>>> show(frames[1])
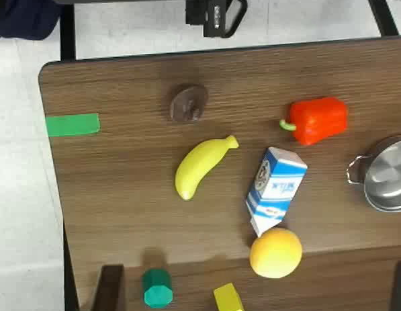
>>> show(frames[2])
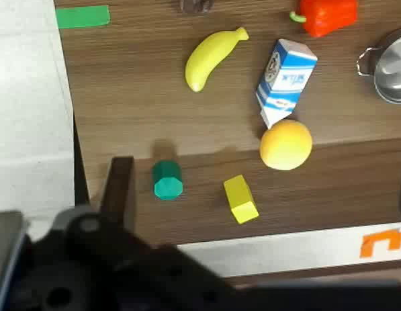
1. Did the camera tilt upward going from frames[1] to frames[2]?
No.
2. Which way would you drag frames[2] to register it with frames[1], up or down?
Down.
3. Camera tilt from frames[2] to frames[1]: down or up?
Up.
